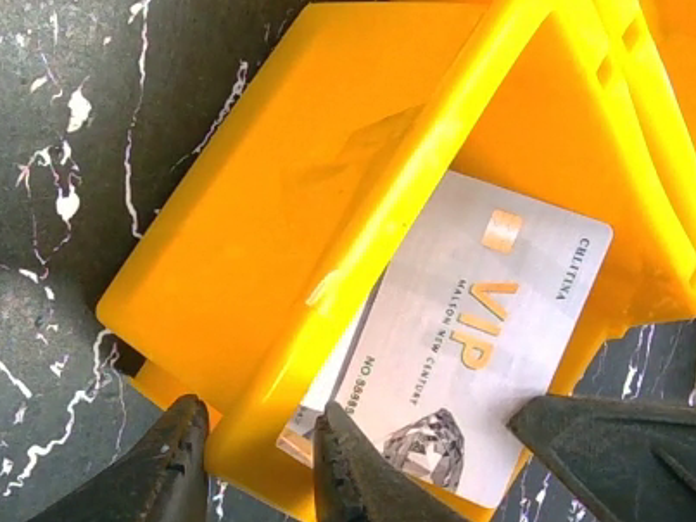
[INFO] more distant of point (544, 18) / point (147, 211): Point (147, 211)
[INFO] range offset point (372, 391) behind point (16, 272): 1.5 in
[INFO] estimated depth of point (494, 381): 8.3 in
